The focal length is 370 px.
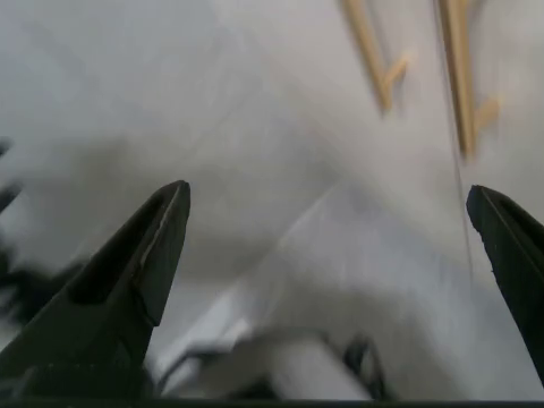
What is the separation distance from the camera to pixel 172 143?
2.195 feet

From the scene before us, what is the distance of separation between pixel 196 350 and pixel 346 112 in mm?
770

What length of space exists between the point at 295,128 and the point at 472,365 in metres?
0.56

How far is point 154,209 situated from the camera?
0.338 feet

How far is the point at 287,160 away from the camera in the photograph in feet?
2.72

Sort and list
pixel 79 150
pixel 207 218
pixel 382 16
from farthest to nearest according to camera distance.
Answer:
pixel 207 218
pixel 79 150
pixel 382 16

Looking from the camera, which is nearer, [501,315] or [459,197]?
[459,197]

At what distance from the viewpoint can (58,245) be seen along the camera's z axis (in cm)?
68.9

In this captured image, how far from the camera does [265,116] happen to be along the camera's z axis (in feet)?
2.40

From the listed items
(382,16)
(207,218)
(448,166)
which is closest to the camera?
(382,16)

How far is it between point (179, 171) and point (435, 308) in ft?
1.85

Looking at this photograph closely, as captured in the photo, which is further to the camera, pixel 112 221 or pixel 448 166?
pixel 112 221

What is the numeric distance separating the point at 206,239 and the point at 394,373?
1.575ft

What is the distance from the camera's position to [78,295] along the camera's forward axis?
0.258 feet

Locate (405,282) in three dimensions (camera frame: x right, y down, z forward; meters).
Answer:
(0.281, 0.166, 0.764)

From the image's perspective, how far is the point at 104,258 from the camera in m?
0.09

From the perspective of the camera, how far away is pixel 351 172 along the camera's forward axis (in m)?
0.76

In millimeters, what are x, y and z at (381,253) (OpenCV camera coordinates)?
(246, 111, 820)

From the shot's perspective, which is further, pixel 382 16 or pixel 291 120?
pixel 291 120

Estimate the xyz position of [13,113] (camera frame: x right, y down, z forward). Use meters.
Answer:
(-0.349, -0.122, 0.532)

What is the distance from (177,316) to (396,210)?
2.003ft

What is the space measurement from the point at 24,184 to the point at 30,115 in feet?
0.38

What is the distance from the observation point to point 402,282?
766mm
